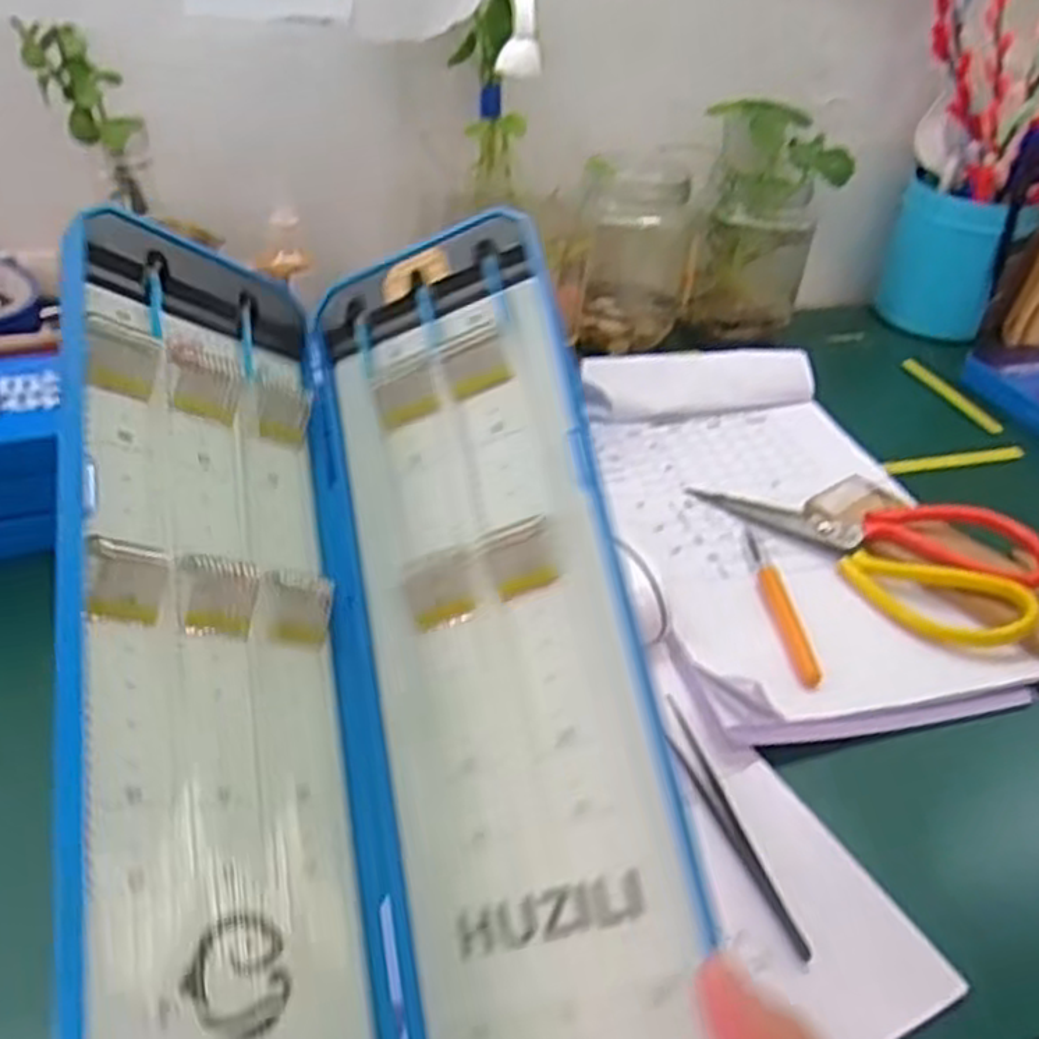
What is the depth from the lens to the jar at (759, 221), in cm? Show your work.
Edge pixels: (776, 99), (748, 344)
True span across the view ≈ 19.8 cm
Span in the image = √((776 − 748)² + (344 − 99)²) = 247 px
Focal length ≈ 980 px
Depth = focal length × true span / span in the image = 980 × 19.8 / 247 = 78.6 cm
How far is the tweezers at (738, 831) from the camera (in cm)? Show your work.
Edge pixels: (666, 700), (811, 961)
True span across the view ≈ 12.5 cm
Span in the image = √((811 − 666)² + (961 − 700)²) = 299 px
Depth = focal length × true span / span in the image = 980 × 12.5 / 299 = 41.0 cm
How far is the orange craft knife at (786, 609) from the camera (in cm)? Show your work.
Edge pixels: (746, 529), (816, 688)
True span across the view ≈ 9.4 cm
Span in the image = √((816 − 746)² + (688 − 529)²) = 174 px
Depth = focal length × true span / span in the image = 980 × 9.4 / 174 = 52.9 cm
